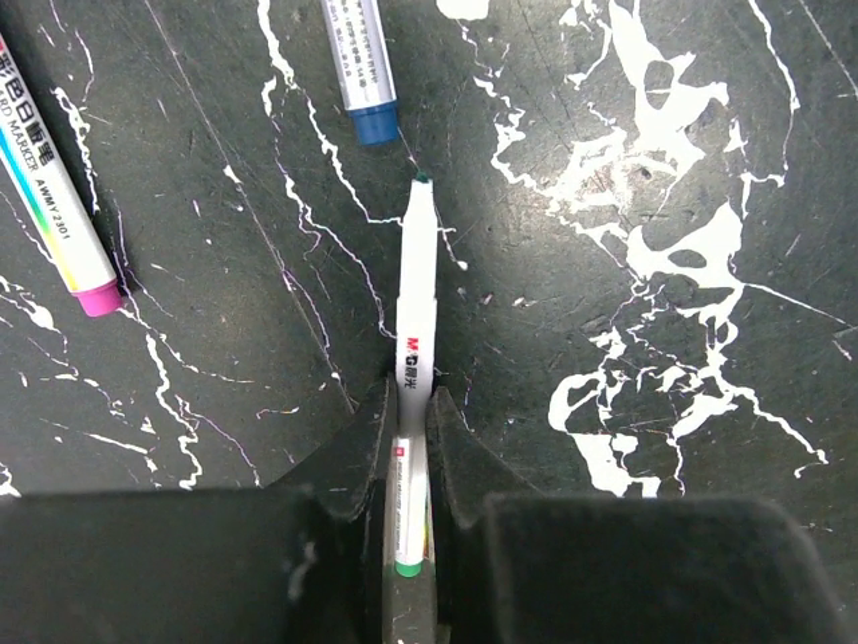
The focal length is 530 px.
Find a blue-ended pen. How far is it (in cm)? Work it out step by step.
Location: (363, 69)
Edges: (337, 75), (388, 64)
Size in pixels = √((388 − 337)² + (75 − 64)²) = 52 px
Actual size ≈ 1.0 cm
Depth = focal length × actual size ÷ size in pixels = 530 × 1.0 ÷ 52 = 10.2 cm
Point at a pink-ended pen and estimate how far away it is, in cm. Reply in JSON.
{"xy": [54, 201], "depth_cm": 11.6}
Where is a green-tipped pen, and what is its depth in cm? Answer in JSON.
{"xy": [417, 287], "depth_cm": 13.2}
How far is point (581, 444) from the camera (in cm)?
15.9
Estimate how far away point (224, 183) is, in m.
0.123
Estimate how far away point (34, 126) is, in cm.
11.1
